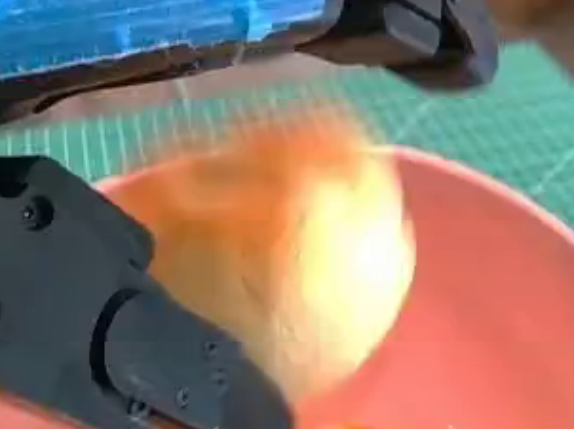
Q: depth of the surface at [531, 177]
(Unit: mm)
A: 382 mm
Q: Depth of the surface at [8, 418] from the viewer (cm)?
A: 22 cm
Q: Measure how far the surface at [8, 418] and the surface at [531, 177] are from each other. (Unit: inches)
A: 11 in
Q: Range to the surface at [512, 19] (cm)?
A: 179 cm
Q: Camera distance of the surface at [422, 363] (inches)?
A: 11 in
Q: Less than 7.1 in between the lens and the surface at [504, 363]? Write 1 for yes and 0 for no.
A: 0
